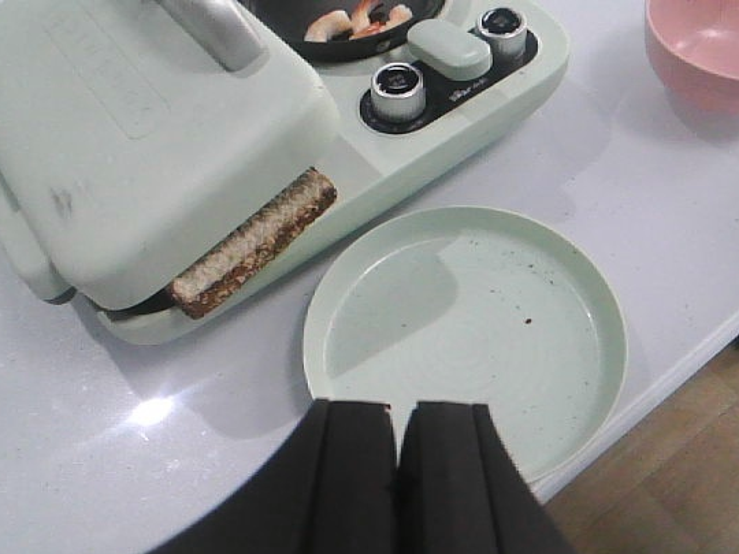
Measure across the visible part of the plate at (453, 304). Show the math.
True size ~ 18.3 cm
Edges: (323, 278), (621, 382)
Size in the image = sqrt((621 - 323)**2 + (382 - 278)**2) = 316 px
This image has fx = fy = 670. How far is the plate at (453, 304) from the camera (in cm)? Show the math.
Distance = focal length * true size / size in the image = 670 * 18.3 / 316 = 38.8 cm
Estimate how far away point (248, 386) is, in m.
0.402
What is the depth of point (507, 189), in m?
0.464
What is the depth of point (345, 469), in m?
0.095
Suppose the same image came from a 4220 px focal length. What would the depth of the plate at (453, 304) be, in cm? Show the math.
Distance = focal length * true size / size in the image = 4220 * 18.3 / 316 = 244.4 cm
